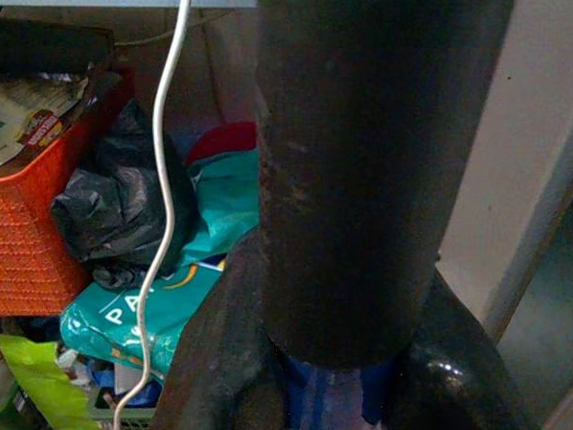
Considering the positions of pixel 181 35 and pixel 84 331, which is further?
pixel 84 331

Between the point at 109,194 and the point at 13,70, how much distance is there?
0.968 feet

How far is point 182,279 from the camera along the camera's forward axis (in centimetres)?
50.6

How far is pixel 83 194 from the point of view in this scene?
0.40m

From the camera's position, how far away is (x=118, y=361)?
0.47m

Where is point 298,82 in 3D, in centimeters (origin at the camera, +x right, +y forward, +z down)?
(0.1, 4.4, -1.5)

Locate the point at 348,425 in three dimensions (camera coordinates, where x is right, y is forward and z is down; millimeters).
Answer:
(11, 69, 37)

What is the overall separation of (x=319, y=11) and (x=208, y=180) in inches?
21.12

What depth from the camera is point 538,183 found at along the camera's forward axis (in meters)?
0.18

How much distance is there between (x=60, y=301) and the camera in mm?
473

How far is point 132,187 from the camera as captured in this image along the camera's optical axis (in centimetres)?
43.5

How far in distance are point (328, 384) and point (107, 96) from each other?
536mm

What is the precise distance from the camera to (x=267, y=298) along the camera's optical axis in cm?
5.6

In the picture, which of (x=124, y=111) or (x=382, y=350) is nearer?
(x=382, y=350)

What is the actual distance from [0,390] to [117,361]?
0.34m

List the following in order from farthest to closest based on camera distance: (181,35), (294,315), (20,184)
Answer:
(20,184)
(181,35)
(294,315)

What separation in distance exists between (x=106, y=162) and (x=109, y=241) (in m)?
0.09

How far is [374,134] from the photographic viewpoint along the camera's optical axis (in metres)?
0.04

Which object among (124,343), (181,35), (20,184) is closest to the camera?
(181,35)

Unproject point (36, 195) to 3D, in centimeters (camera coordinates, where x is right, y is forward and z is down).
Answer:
(-25.1, 39.0, -2.0)

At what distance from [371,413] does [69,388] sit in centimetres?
73.3

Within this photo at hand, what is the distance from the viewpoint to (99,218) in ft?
1.36

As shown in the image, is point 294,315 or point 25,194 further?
point 25,194
